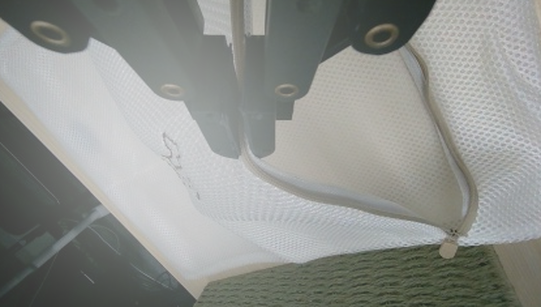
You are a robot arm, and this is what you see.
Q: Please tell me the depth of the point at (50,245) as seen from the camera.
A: Approx. 131.4 cm.
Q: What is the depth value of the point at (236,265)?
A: Approx. 39.3 cm.
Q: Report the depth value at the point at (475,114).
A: Approx. 21.4 cm.
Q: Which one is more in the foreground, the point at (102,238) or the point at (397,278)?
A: The point at (397,278).
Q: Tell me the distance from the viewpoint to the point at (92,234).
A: Approx. 166.9 cm.
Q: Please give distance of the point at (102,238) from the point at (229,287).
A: Approx. 161.5 cm.
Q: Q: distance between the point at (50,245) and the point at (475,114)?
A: Approx. 168.2 cm.
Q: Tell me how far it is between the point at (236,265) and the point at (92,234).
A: Approx. 166.1 cm.
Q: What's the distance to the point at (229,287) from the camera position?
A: Approx. 38.8 cm.
